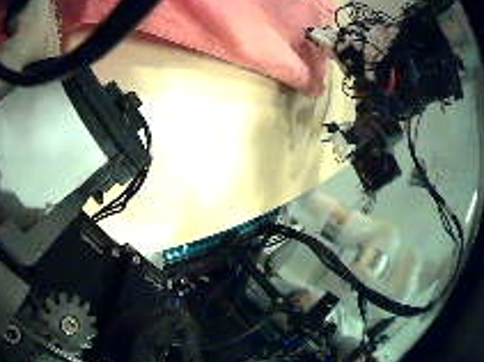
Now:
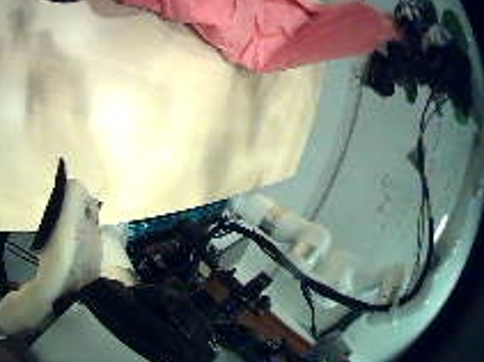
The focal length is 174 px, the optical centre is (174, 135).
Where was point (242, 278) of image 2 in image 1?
[290, 279]
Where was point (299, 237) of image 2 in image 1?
[367, 241]
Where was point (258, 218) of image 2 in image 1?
[319, 224]
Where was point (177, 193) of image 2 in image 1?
[222, 208]
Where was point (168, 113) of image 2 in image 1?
[197, 97]
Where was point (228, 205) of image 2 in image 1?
[282, 210]
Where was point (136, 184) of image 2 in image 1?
[163, 204]
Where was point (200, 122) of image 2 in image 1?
[245, 106]
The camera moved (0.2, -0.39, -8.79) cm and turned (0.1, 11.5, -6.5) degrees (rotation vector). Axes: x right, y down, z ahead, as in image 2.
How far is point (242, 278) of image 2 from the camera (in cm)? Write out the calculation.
In image 1: (290, 279)
Lens distortion: too large to triangulate
Depth by eye ≈ 130.9 cm
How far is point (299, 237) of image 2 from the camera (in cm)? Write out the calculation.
In image 1: (367, 241)
Lens distortion: too large to triangulate
Depth by eye ≈ 34.2 cm
